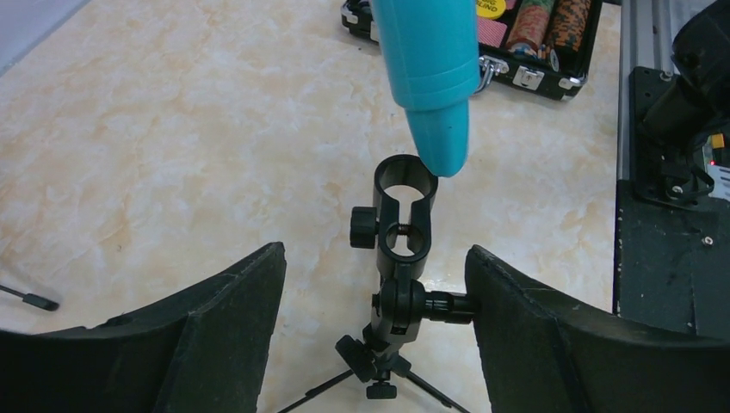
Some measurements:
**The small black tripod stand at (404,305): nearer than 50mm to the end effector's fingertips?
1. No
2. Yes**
2

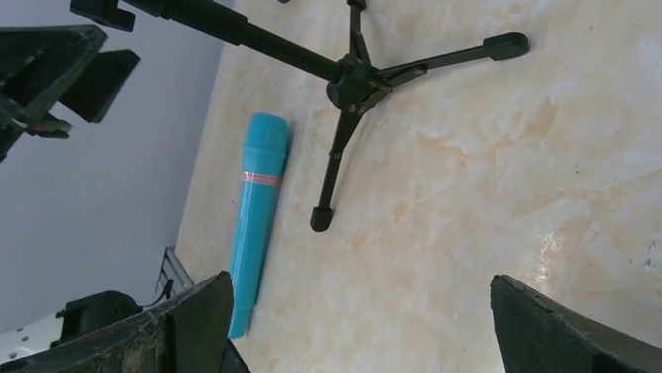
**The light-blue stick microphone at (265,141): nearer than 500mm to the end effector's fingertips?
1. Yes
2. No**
1

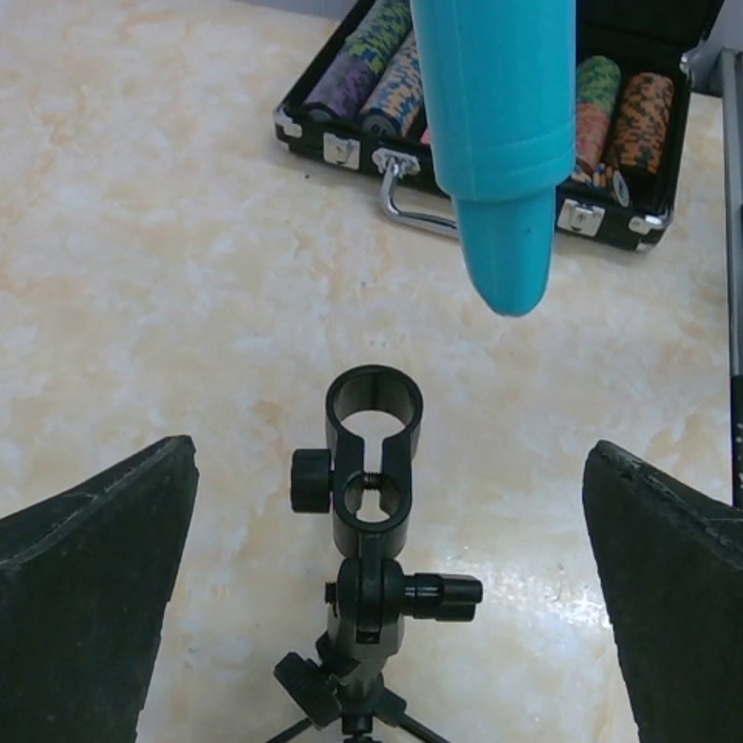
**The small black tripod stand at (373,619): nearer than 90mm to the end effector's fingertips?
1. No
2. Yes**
2

